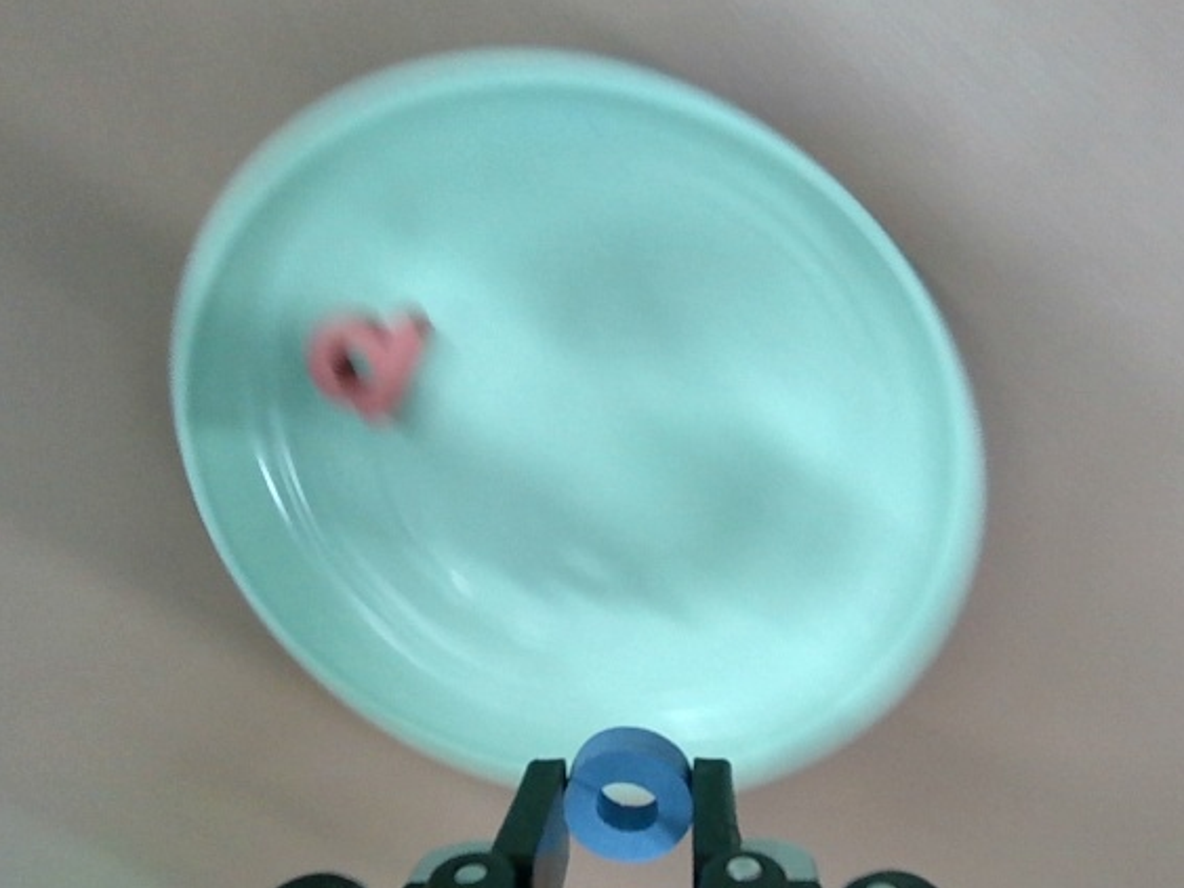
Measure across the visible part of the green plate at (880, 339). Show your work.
True span ≈ 19.2 cm
Opposite edges: (569, 752), (586, 57)
Apparent span = sqrt((586 - 569)^2 + (752 - 57)^2) = 695 px
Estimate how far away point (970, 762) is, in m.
0.260
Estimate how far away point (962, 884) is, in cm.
28.7
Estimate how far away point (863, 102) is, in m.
0.174
